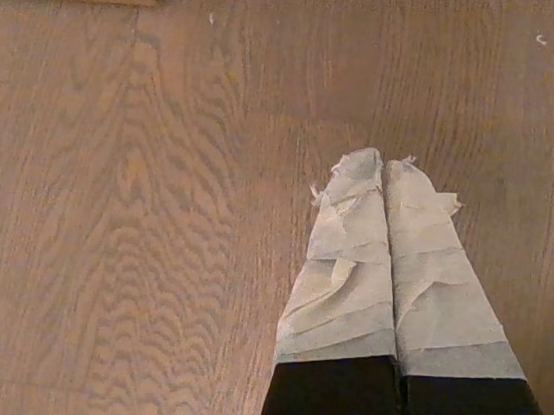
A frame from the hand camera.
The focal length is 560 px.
Say whether the brown wood-grain floor at (31, 221) is located less than 85 cm from the camera that shot this.
Yes.
I need to know: is pixel (489, 18) over 100 cm from the camera?
No.
What is the distance between the camera and pixel (397, 66) in cm?
Approx. 57.3 cm.
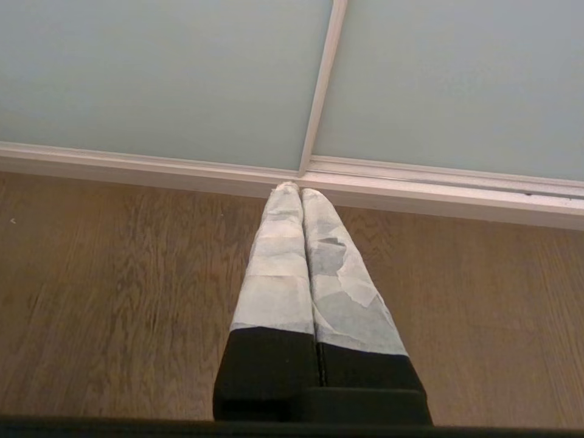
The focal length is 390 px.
Say whether the floor at (53, 274) is located less than 100 cm from the camera that shot this.
Yes.
I need to know: is pixel (99, 219) over 100 cm from the camera?
No.
What is the distance between the camera and pixel (371, 108) in cm?
Approx. 56.9 cm.
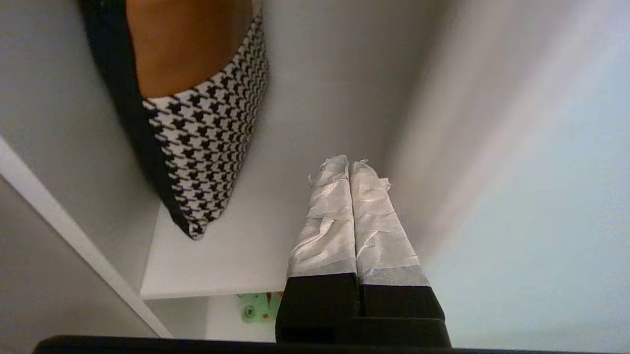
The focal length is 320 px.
Say whether the white shelf at (211, 260) is located less than 100 cm from the camera that shot this.
Yes.
I need to know: is the green plush toy at (255, 309) over 200 cm from the camera?
No.
What is the distance between the camera and pixel (313, 59) in cm?
Approx. 66.0 cm.
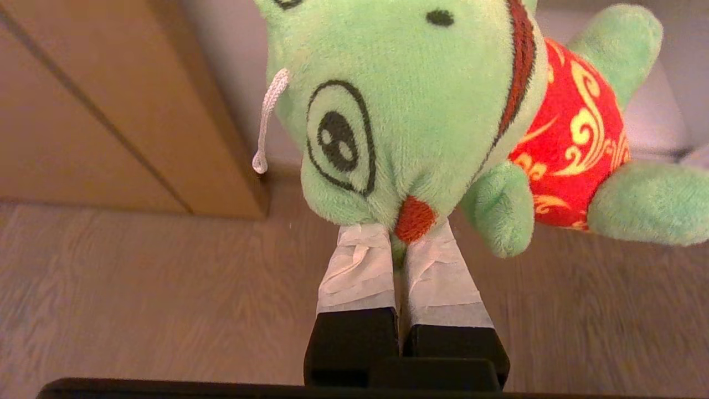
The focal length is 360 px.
Say whether pixel (32, 181) is located less than 110 cm from the camera that shot this.
Yes.
I need to know: is pixel (525, 282) over 40 cm from the camera?
Yes.
What is the distance between the camera and the brown wooden panel at (110, 100) in cm?
Approx. 44.3 cm.
